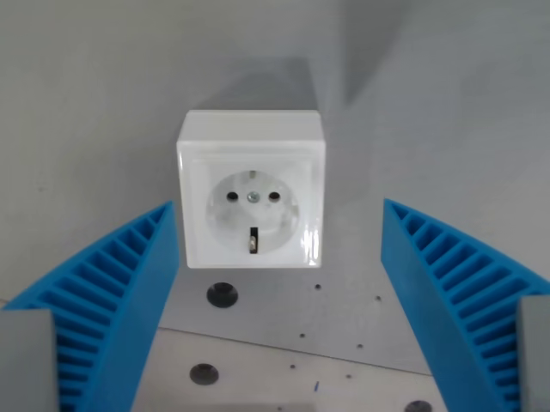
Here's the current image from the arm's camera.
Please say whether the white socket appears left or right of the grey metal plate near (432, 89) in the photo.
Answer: Left.
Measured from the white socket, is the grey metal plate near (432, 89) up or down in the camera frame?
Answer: Up.
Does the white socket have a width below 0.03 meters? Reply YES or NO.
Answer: NO.
